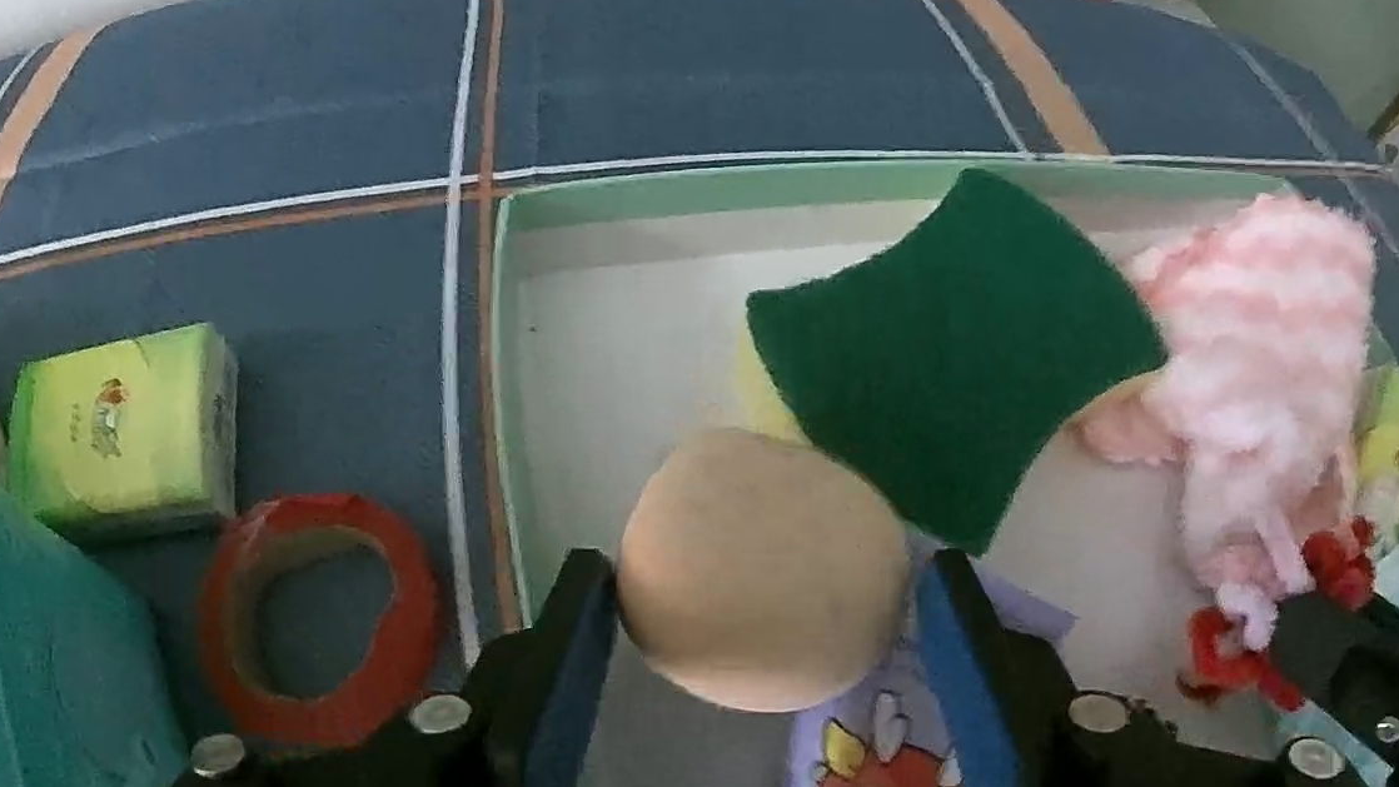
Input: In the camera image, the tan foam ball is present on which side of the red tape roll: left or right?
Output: right
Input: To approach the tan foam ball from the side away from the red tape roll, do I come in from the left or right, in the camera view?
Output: right
